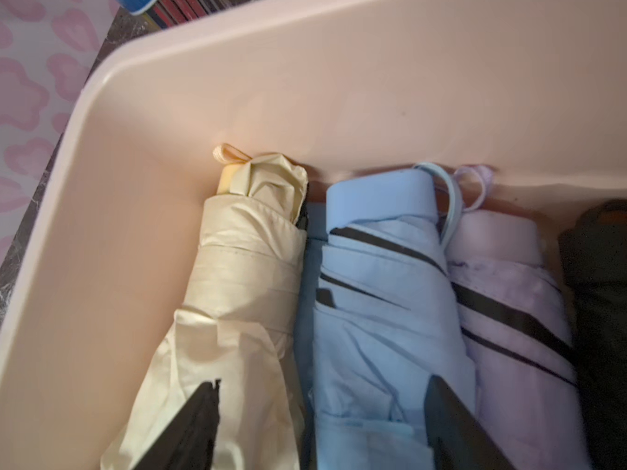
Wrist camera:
would 3 inches of forward travel leave the gripper short of the beige umbrella
True or false?
Answer: False.
For the beige umbrella, what's the left/right correction for the gripper?
Answer: 1.4 inches left.
